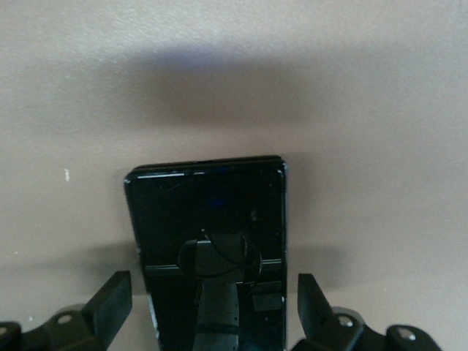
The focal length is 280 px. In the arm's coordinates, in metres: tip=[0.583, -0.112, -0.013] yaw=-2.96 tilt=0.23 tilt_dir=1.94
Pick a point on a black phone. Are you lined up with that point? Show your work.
Black phone: pixel (200, 213)
Going straight down, the gripper lands at: (217, 279)
Gap right in the image ≈ -0.006 m
Gap up in the image ≈ 0.053 m
Image right, in the arm's axes = (cos(yaw), sin(yaw)) = (cos(-2.96), sin(-2.96)) = (-0.984, -0.181)
Image up, in the arm's axes = (-sin(yaw), cos(yaw)) = (0.181, -0.984)
Move = gap right · image right + gap up · image up = -0.006 · (-0.984, -0.181) + 0.053 · (0.181, -0.984) = (0.015, -0.051) m
Goal = tip + move = (0.583, -0.112) + (0.015, -0.051) = (0.598, -0.163) m
Distance to move = √(0.015² + (-0.051)²) = 0.053 m
Lined up (within 0.02 m)? 0.053 ≥ 0.02, so no
